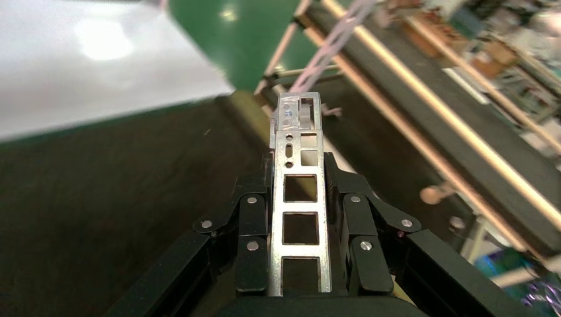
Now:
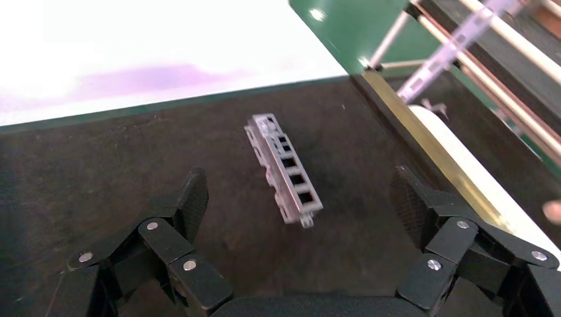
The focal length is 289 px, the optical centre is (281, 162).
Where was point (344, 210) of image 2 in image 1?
hidden
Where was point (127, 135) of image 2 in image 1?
out of view
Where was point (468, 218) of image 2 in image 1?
on the gripper
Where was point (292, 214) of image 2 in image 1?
hidden
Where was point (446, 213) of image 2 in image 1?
on the gripper
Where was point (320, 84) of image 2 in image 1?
[181, 109]
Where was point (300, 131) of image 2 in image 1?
[153, 164]
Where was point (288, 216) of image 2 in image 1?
hidden
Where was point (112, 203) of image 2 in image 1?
out of view
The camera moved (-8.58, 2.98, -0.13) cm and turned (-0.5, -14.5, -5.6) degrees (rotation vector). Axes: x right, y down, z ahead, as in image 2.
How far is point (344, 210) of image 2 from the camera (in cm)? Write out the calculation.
Same point in image 1: hidden, so can't triangulate
Depth ≈ 32.3 cm
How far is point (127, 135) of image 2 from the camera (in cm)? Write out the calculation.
Same point in image 1: out of view, so can't triangulate
Depth ≈ 28.6 cm
